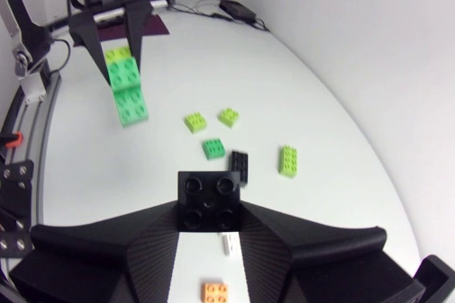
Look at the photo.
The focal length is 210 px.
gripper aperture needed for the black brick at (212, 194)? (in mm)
31 mm
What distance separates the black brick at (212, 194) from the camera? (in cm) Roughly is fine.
10 cm
